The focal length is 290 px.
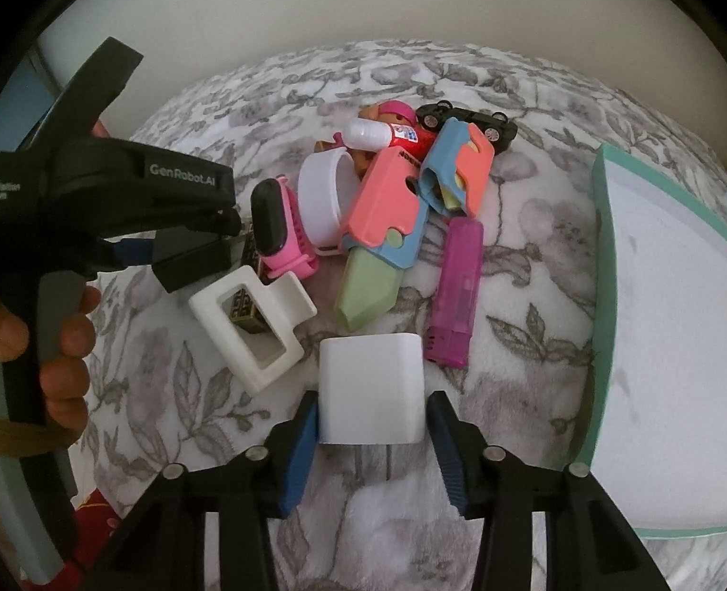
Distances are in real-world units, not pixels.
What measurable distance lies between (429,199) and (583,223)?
0.104 m

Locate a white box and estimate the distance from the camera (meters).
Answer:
(371, 390), 0.103 meters

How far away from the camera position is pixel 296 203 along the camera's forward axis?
0.146 metres

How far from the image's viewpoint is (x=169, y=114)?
0.459 meters

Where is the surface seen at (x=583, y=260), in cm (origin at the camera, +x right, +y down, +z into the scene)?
(12.7, -2.4, 13.5)

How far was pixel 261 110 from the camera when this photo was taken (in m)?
0.286

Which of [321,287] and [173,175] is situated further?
[321,287]

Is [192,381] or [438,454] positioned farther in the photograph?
[192,381]

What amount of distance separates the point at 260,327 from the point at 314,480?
0.081 meters

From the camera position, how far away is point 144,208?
0.086m

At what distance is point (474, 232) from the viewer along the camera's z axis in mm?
144

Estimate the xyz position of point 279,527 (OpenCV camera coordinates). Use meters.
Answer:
(-0.042, 0.109, 0.103)

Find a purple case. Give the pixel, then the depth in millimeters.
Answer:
[455,290], 132 millimeters

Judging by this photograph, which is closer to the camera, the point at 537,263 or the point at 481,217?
the point at 537,263

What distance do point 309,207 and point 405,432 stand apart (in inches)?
4.29

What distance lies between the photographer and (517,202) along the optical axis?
0.160m

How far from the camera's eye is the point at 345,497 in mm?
106

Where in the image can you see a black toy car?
[467, 119]

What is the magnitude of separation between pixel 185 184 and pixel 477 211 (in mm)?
141

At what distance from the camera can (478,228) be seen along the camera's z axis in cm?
14.5
